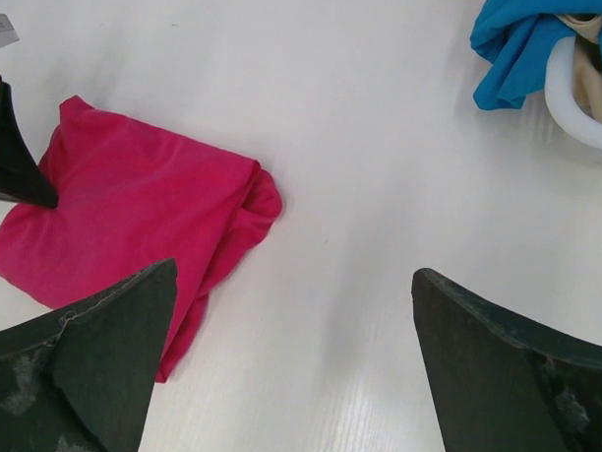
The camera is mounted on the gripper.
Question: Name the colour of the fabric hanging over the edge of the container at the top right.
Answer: Blue

Question: The spot at pixel (57, 267): more than 600 millimetres from the lens or not?
Answer: no

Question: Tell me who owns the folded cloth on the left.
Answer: I can't tell who owns it from the photo.

Question: How much distance separates the camera from the spot at pixel (250, 153)? Use mm. Roughly is fine. Say it as you would aloud.
Answer: four hundred nine millimetres

Question: Which one is more distant from the lens: the spot at pixel (467, 172) or the blue shirt at pixel (532, 61)?
Answer: the spot at pixel (467, 172)

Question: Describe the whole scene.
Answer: A folded pinkish-red cloth lies on a plain white surface at the left, with a dark gripper-like part touching it. At the top right, blue and beige fabric sits in a white container that is only partly in view. Two dark gripper fingers reach in from the bottom of the photo.

